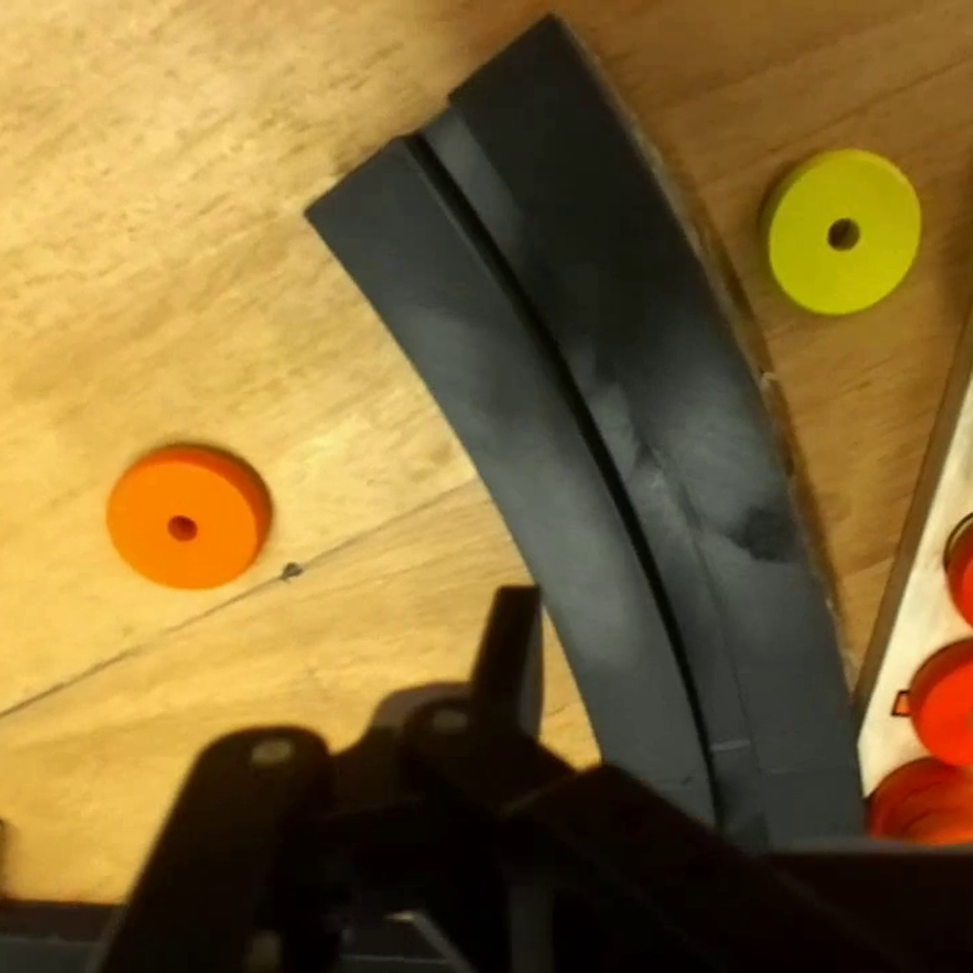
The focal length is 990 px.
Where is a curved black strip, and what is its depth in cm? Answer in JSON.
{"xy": [395, 225], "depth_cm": 19.9}
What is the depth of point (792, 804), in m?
0.246
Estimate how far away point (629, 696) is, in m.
0.237
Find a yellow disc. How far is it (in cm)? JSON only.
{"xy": [845, 204], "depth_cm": 22.7}
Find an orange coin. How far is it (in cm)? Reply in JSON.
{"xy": [191, 504], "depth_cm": 24.4}
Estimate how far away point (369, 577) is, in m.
0.267
